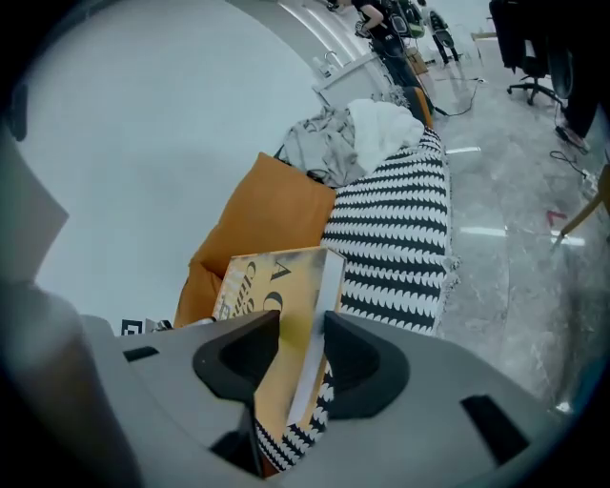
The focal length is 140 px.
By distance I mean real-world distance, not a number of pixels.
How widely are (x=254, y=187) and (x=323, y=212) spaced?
0.26 meters

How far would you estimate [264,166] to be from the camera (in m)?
0.50

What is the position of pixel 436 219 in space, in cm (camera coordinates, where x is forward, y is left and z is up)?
(29.7, -34.0, 5.6)

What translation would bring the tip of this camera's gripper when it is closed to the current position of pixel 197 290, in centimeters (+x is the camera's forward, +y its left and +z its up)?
(19.1, 25.8, -6.8)

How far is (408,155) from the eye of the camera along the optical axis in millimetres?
427

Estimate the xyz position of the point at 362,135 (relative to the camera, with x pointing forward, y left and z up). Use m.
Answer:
(0.506, -0.242, 0.445)

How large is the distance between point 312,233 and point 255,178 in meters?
0.27

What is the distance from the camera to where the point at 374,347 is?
0.06m

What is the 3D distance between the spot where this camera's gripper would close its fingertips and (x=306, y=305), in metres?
0.009

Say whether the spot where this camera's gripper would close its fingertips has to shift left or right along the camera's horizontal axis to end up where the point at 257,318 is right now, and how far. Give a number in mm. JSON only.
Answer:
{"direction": "left", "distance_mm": 25}

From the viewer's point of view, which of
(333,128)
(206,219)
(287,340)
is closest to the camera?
(287,340)

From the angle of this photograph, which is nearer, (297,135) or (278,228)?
(278,228)

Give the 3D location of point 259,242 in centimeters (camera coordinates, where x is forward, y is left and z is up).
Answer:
(39.1, 12.7, -0.4)

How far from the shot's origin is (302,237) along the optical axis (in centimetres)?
45.8

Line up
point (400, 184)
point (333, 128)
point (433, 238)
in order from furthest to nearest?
point (333, 128) → point (400, 184) → point (433, 238)

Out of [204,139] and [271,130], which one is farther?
[271,130]

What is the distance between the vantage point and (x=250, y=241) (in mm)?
381

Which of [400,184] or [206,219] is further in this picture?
[206,219]

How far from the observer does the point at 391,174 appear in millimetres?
454

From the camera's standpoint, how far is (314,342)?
9.7 cm

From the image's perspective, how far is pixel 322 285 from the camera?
10.6cm

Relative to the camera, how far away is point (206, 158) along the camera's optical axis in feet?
1.56

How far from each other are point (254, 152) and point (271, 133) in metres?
0.17

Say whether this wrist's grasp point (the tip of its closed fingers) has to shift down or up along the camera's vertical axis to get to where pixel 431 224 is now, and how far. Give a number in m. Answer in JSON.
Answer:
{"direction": "up", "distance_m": 0.096}

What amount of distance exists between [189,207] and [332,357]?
0.61 meters

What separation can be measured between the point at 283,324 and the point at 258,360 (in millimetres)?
35

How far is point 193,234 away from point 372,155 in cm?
76.3
